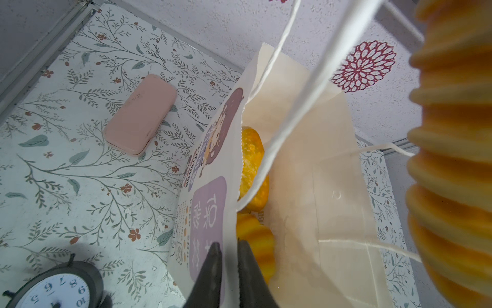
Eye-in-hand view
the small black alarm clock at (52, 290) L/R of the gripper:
left
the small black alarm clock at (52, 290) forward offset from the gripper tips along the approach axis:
6.0 cm
